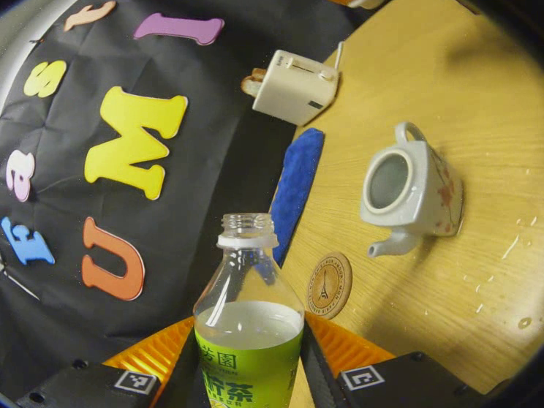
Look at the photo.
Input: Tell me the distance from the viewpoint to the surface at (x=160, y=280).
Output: That's 61.9 centimetres.
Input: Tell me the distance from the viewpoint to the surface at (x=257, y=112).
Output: That's 59.2 centimetres.
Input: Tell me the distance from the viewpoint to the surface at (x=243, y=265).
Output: That's 9.9 centimetres.
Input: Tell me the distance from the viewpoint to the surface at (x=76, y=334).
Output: That's 50.5 centimetres.
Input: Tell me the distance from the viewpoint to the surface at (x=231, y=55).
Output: That's 53.8 centimetres.
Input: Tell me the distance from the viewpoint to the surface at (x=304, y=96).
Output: That's 43.0 centimetres.
